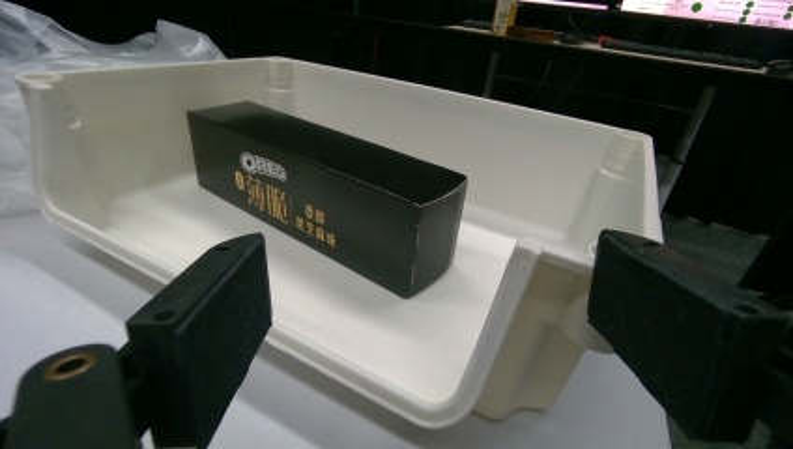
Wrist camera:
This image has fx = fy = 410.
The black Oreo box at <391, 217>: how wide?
approximately 67 millimeters

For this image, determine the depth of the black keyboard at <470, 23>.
approximately 1650 millimeters

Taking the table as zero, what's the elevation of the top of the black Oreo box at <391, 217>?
approximately 57 millimeters

